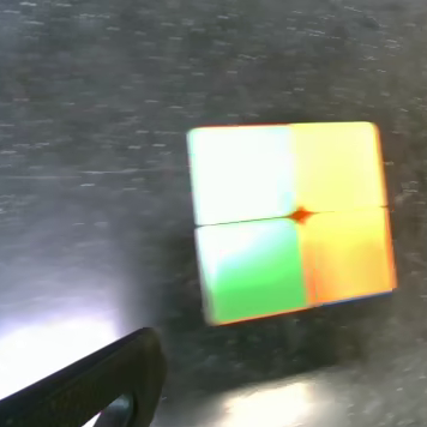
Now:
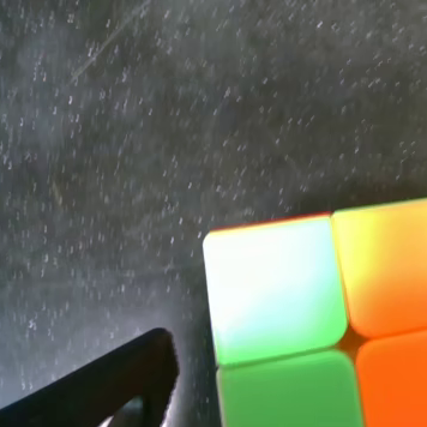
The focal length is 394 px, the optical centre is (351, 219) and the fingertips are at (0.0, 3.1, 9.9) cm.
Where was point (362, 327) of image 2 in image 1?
[307, 205]
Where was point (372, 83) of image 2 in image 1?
[315, 34]
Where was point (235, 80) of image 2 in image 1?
[195, 12]
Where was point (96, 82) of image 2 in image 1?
out of view
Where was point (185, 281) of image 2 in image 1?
[146, 183]
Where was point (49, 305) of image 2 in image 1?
[10, 194]
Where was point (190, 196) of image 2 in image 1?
[151, 110]
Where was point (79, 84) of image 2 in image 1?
out of view
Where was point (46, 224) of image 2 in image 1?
[6, 120]
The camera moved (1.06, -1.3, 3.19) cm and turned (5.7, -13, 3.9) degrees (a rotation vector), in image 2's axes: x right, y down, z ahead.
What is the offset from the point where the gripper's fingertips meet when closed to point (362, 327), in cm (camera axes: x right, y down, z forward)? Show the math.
Match in image 1: (307, 205)
Lens distortion: small
With the camera's turn undone = (307, 205) rotated by (-5.7, 13, -3.9) degrees = (397, 244)
Parallax in y = 244 - 327 = -83 px
Pixels from centre = 244 - 219 = 25 px
Depth = (focal length * move down - pixels from centre * move ahead) / parallax = (394 * (-1.3) - 25 * 3.19) / (-83) = (-512.2 - 79.75) / (-83) = -591.95 / (-83) = 7.1 cm
Right of the camera = (x - centre x) * depth / focal length = (362 - 351) * 7.1 / 394 = 0.2 cm
Down from the camera = (y - centre y) * depth / focal length = (327 - 219) * 7.1 / 394 = 1.9 cm
Offset = (right, down, depth) - fingertips = (0.2, 1.9, 7.1) - (0.0, 3.1, 9.9) = (0.2, -1.2, -2.8) cm
Is that point where the fingertips would close? no
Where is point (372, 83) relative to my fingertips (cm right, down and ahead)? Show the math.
Match in image 1: (315, 34)
Lens distortion: small
With the camera's turn undone = (315, 34) rotated by (-5.7, 13, -3.9) degrees = (394, 79)
Parallax in x = 394 - 372 = 22 px
Pixels from centre = 394 - 351 = 43 px
Depth = (focal length * move right - pixels from centre * move ahead) / parallax = (394 * 1.06 - 43 * 3.19) / 22 = (417.64 - 137.17) / 22 = 280.47 / 22 = 12.7 cm
Right of the camera = (x - centre x) * depth / focal length = (372 - 351) * 12.7 / 394 = 0.7 cm
Down from the camera = (y - centre y) * depth / focal length = (83 - 219) * 12.7 / 394 = -4.4 cm
Offset = (right, down, depth) - fingertips = (0.7, -4.4, 12.7) - (0.0, 3.1, 9.9) = (0.7, -7.5, 2.8) cm
Is that point where the fingertips would close? no
